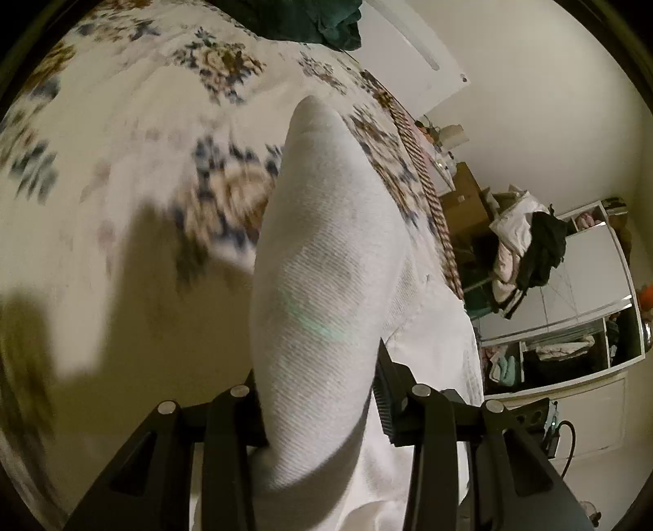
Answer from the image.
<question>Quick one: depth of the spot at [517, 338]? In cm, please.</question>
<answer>Roughly 208.9 cm.</answer>
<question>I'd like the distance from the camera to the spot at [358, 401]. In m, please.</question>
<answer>Approximately 0.075 m.</answer>
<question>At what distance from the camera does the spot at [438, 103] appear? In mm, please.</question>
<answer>Depth: 1198 mm.</answer>
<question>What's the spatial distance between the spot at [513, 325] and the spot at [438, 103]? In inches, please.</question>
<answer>About 89.6 in, straight-line.</answer>
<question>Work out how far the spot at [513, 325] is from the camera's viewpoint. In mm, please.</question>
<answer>2160 mm or so.</answer>
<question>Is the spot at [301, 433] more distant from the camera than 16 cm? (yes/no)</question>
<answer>no</answer>
